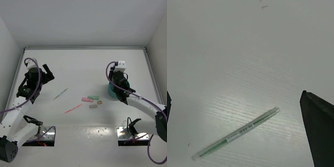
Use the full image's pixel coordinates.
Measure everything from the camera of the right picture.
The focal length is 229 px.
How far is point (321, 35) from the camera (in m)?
0.433
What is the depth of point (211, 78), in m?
0.356
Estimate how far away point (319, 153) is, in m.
0.115
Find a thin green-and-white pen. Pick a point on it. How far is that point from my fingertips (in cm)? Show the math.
Where the fingertips would meet: pixel (234, 96), depth ≈ 14.9 cm
Thin green-and-white pen: pixel (237, 133), depth ≈ 35.2 cm
Forward = object depth - fingertip depth = 35.2 - 14.9 = 20.3 cm
Right of the fingertips ≈ -0.5 cm
Down from the fingertips ≈ 8.2 cm
Straight-line distance = √(forward² + right² + down²) = √(20.3² + (-0.5)² + 8.2²) = 21.9 cm
